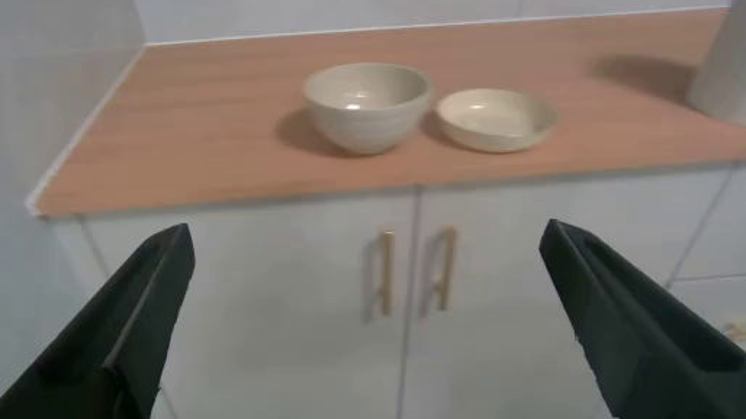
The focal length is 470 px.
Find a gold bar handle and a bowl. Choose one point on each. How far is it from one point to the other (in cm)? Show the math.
Gold bar handle: at (386, 234), depth ≈ 54.2 cm
Bowl: at (367, 96), depth ≈ 57.6 cm
Gap in the image plane ≈ 17.2 cm
Depth gap = 57.6 - 54.2 = 3.4 cm
Total distance = √(gap in the image plane² + depth gap²) = √(17.2² + 3.4²) = 17.5 cm
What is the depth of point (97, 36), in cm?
64.3
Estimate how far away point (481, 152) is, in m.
0.522
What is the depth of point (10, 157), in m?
0.443
